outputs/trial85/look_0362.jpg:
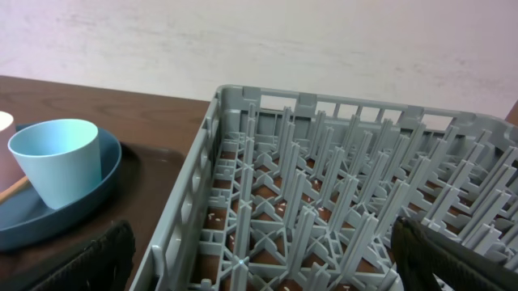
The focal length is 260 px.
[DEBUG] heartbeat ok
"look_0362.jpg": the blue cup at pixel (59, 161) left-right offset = Left by 18.7 cm
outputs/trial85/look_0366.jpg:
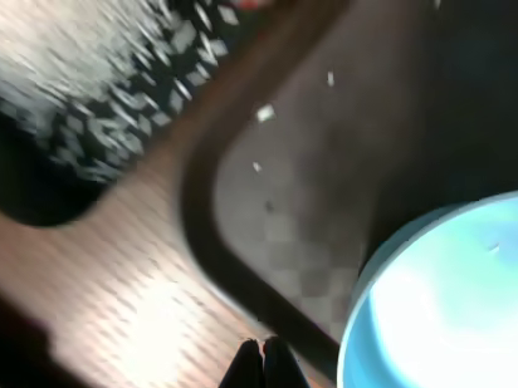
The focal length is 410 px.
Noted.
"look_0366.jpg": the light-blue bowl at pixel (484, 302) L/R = Right
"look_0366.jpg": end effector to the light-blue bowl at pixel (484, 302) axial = 6.9 cm
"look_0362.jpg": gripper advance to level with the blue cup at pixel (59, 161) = 14.3 cm
